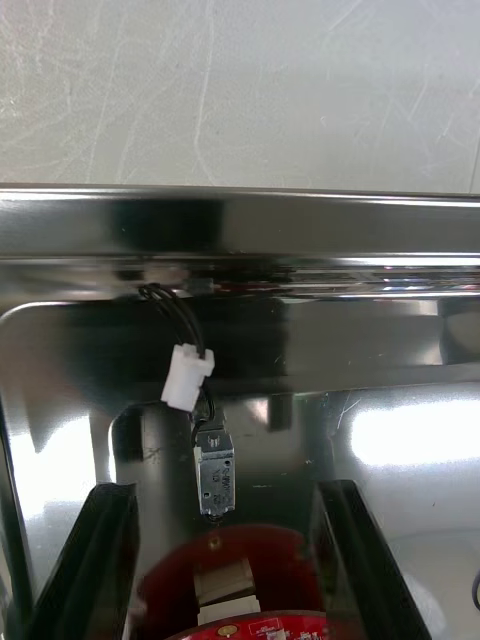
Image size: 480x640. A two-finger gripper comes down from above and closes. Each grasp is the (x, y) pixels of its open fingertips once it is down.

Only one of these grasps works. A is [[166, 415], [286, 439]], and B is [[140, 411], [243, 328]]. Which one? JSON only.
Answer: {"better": "B", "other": "slips"}

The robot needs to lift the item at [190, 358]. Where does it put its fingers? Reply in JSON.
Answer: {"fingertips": [[129, 347], [244, 379]]}

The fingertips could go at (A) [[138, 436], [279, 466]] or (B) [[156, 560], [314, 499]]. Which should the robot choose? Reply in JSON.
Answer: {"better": "A", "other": "misses"}

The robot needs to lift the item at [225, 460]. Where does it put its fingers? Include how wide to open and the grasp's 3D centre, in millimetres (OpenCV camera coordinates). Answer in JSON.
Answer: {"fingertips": [[154, 462], [267, 448]], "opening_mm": 34, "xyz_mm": [-5, 43, 117]}

